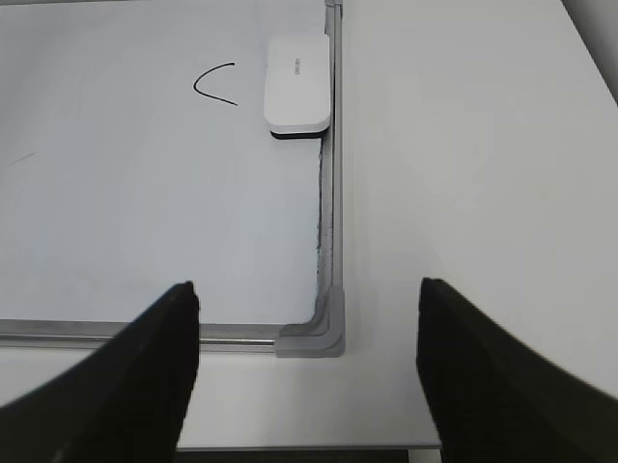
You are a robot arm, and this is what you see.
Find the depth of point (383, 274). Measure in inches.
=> 15 inches
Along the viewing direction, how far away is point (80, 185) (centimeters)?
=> 43 centimeters
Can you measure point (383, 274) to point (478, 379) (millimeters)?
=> 292 millimeters
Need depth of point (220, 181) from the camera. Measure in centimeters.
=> 43 centimeters
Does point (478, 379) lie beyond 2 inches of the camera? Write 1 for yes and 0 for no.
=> 1
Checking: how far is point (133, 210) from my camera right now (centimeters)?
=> 41 centimeters
